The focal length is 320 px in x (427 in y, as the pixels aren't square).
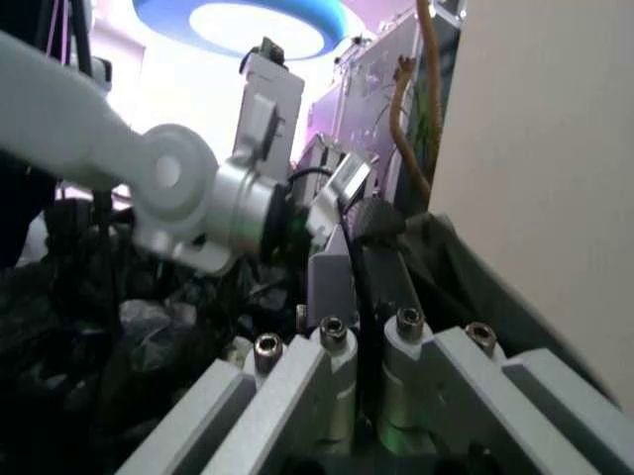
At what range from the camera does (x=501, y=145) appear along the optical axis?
555 mm

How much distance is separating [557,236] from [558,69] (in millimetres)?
197

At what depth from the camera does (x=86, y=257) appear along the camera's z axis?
79.4cm

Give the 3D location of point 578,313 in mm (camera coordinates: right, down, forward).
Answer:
(337, 70, 402)

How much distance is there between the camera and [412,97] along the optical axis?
1309 mm

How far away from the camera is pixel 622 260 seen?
0.372 m

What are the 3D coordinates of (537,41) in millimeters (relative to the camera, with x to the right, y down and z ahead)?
(373, -247, 525)

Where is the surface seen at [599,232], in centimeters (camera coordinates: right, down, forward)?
(36.1, -0.8, 39.8)

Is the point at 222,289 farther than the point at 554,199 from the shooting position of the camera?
Yes

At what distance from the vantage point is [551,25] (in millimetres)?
506

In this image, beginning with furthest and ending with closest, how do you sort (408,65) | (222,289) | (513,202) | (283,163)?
(283,163)
(408,65)
(222,289)
(513,202)

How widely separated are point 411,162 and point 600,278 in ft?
2.849

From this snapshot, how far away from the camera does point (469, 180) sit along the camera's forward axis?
1.996ft

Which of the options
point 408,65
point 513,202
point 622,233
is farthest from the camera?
point 408,65

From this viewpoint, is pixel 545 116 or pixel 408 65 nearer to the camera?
pixel 545 116

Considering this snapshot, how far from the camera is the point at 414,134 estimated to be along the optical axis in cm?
129.3

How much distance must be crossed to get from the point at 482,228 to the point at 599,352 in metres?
0.223

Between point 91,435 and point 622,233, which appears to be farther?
point 91,435

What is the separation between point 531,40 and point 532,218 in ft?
0.777

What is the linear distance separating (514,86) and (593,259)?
0.871 feet

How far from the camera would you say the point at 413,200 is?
135.8 centimetres

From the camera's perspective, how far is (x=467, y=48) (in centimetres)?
66.9

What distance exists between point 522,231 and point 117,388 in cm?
71.9
